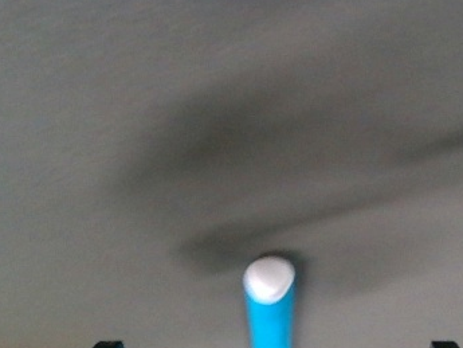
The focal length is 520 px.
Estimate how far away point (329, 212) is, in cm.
14.6
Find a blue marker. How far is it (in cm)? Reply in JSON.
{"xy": [269, 278], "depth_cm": 15.7}
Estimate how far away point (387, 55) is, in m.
0.10
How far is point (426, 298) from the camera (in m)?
0.19
